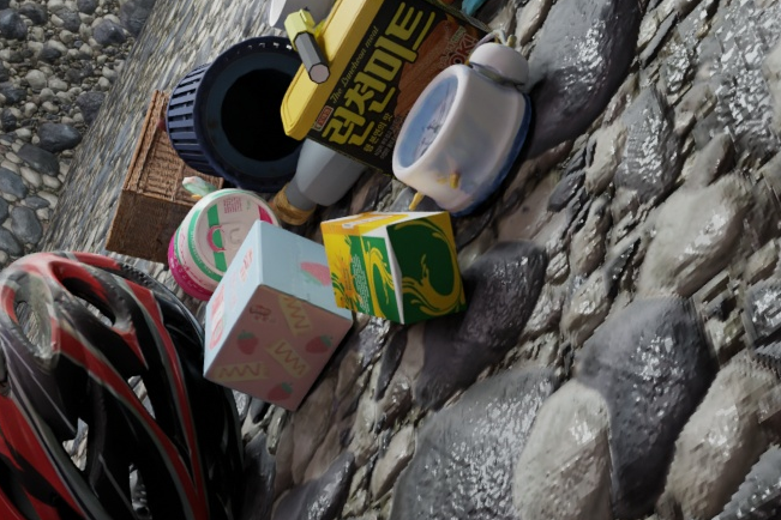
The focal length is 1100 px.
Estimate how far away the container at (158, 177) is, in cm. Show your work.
Opposite edges: (166, 91), (113, 252)
Physical size ≈ 20.6 cm
Size in the image = √((166 - 113)² + (252 - 91)²) = 169 px
Distance = focal length · physical size / size in the image = 1100 · 20.6 / 169 = 134.1 cm
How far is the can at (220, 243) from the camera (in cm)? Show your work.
Opposite edges: (258, 196), (177, 284)
Physical size ≈ 10.8 cm
Size in the image = √((258 - 177)² + (284 - 196)²) = 120 px
Distance = focal length · physical size / size in the image = 1100 · 10.8 / 120 = 99.0 cm
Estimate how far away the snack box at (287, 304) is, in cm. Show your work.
Opposite edges: (322, 244), (237, 391)
Physical size ≈ 12.8 cm
Size in the image = √((322 - 237)² + (391 - 244)²) = 170 px
Distance = focal length · physical size / size in the image = 1100 · 12.8 / 170 = 82.8 cm
